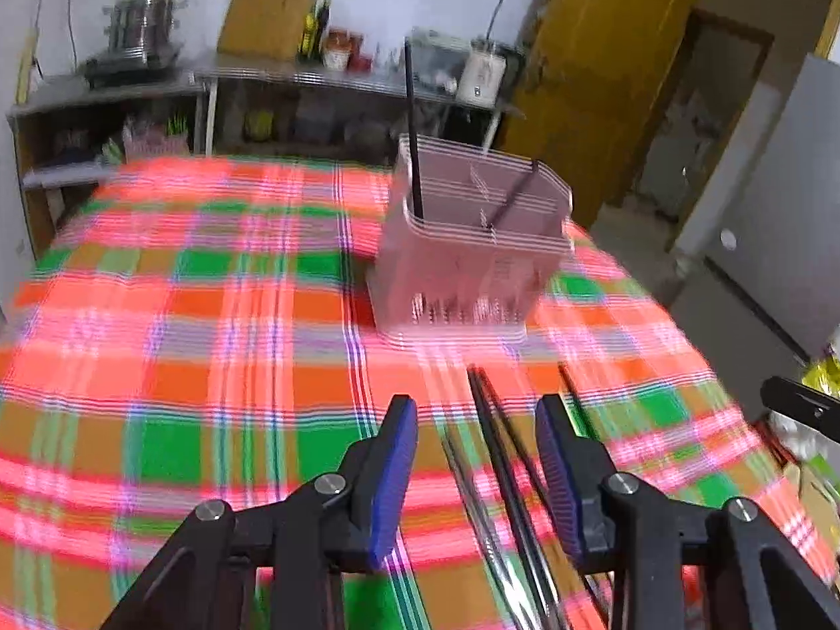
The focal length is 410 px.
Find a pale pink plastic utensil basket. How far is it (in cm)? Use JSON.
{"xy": [443, 277], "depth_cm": 31.6}
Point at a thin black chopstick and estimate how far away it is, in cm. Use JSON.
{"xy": [540, 578], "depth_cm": 21.2}
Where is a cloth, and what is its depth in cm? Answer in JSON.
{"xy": [192, 346], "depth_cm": 25.1}
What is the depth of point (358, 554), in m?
0.063
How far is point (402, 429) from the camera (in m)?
0.101
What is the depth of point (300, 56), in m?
1.266
